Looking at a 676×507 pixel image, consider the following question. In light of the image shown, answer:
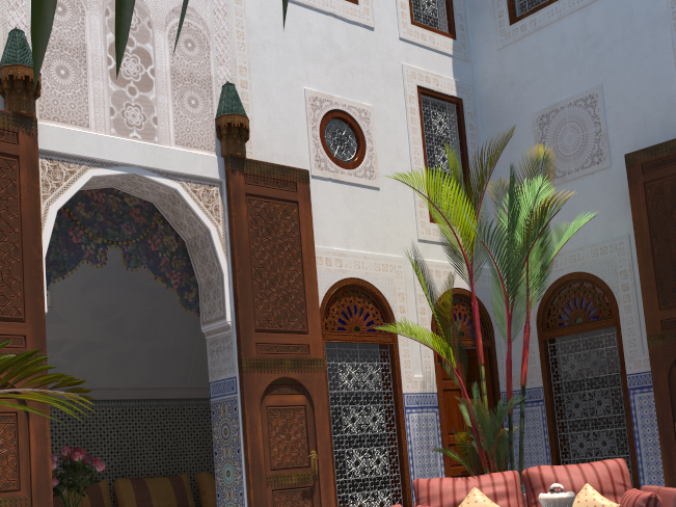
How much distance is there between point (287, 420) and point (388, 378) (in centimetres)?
97

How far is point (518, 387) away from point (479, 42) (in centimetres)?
255

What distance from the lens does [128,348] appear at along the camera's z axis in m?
7.08

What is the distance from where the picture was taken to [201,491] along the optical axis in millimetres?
7015

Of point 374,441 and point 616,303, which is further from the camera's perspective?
point 374,441

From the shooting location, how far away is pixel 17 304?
4.14 m

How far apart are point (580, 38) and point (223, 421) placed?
346 centimetres

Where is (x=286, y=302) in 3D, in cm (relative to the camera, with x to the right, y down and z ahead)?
(-29, 28, 516)

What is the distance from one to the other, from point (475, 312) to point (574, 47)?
81.7 inches

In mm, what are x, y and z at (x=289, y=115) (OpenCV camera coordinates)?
(-293, -818, 5589)

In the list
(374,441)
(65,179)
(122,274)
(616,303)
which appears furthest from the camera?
(374,441)

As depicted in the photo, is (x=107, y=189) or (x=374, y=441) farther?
(x=374, y=441)

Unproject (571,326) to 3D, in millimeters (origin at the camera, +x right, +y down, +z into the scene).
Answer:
(1553, 488, 6022)

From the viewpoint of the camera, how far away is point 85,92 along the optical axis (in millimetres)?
4711

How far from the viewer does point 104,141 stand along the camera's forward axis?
4700 millimetres

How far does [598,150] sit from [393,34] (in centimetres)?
159

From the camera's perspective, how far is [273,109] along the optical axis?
5521 mm

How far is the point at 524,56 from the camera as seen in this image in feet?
21.5

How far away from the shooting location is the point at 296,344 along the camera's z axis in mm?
5145

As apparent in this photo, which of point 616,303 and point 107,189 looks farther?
point 616,303

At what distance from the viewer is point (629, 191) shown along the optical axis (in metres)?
5.64

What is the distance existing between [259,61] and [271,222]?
1004mm

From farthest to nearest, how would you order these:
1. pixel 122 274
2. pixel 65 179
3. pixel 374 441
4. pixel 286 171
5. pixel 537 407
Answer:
pixel 374 441 > pixel 122 274 > pixel 537 407 > pixel 286 171 > pixel 65 179
